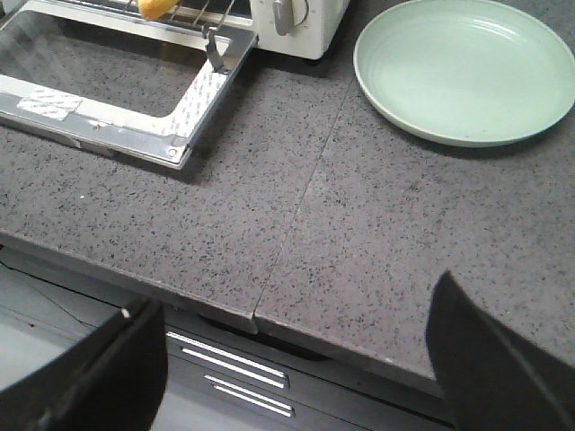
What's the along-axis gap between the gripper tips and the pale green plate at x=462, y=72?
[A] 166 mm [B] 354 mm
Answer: [B]
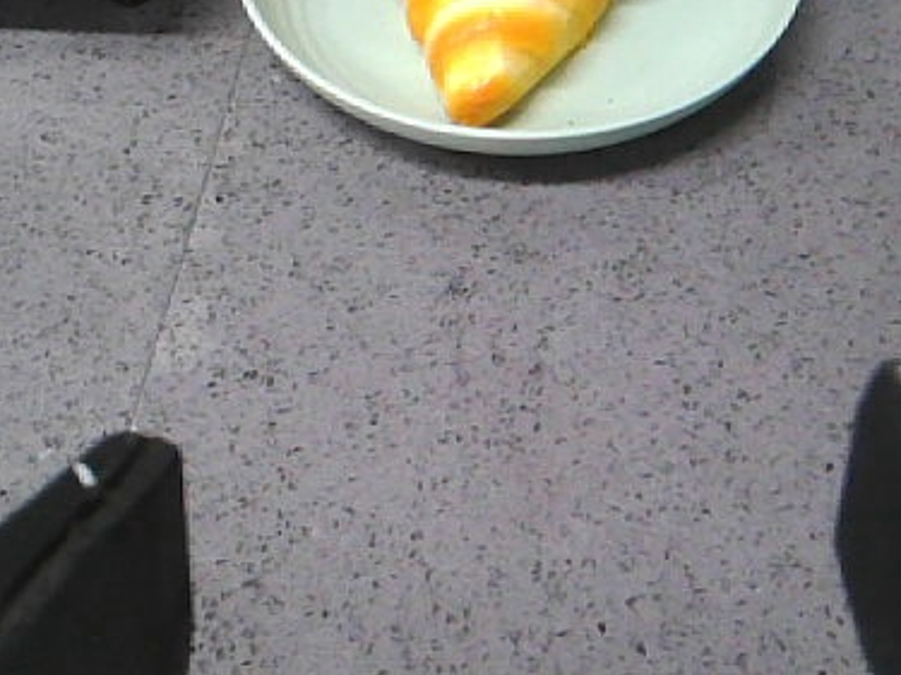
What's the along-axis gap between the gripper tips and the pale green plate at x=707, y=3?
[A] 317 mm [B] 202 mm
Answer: [A]
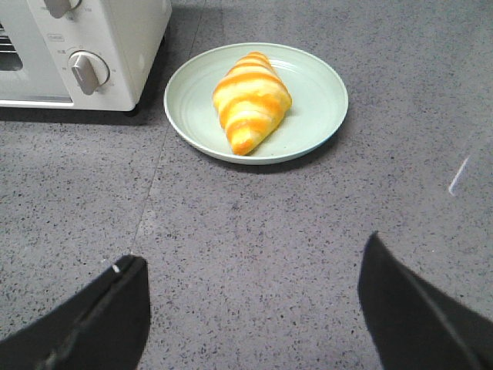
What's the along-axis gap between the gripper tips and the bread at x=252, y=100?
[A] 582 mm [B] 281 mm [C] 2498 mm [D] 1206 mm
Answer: [B]
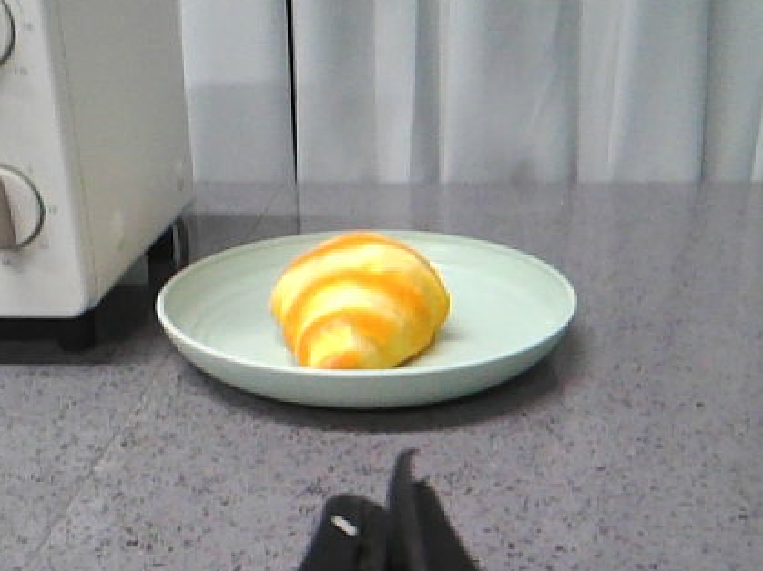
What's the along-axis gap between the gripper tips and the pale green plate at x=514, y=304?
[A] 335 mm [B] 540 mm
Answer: [A]
